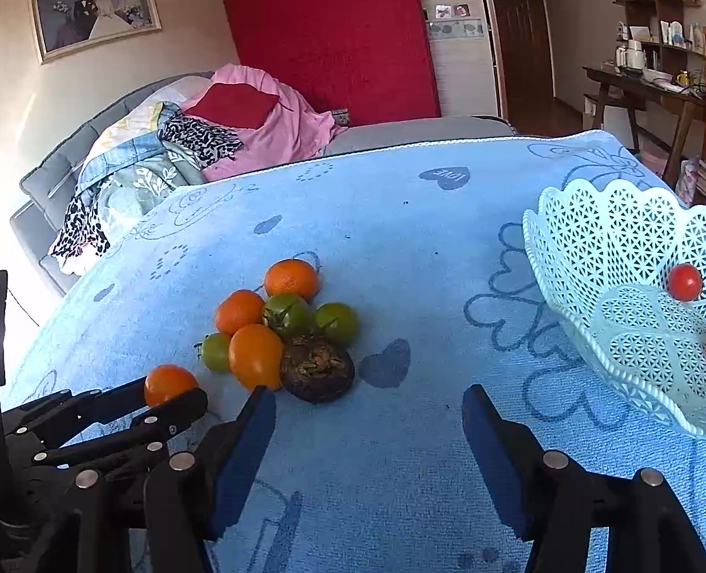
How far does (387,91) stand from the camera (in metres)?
2.704

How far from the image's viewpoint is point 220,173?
3.886 feet

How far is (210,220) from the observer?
0.445m

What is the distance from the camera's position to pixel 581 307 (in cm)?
18.0

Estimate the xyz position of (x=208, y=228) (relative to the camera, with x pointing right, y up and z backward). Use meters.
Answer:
(-0.189, 0.077, -0.428)

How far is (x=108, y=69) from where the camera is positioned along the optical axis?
153.3cm

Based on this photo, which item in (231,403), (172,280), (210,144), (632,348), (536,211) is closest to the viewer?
(632,348)

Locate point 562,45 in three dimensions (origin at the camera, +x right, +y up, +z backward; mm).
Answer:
(2699, 3233, -3181)

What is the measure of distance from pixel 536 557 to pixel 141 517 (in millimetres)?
87

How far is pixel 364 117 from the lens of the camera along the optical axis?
9.474 ft

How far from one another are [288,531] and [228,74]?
241.2cm

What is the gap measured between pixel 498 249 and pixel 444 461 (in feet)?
0.585

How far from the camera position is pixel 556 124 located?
3018 mm

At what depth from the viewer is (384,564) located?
0.385ft

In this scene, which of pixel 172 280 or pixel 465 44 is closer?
pixel 172 280

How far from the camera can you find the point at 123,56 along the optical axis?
1.615 meters

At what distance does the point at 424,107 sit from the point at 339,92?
76.4 centimetres

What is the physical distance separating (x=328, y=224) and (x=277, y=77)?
324.4 cm

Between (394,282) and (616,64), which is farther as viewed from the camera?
(616,64)

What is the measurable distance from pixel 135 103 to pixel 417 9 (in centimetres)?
226.1

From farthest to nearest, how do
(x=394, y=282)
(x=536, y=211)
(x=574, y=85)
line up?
(x=574, y=85) → (x=536, y=211) → (x=394, y=282)

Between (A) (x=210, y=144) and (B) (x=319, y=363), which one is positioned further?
(A) (x=210, y=144)

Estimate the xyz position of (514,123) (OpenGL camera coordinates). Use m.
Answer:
(1.670, 1.736, -3.129)
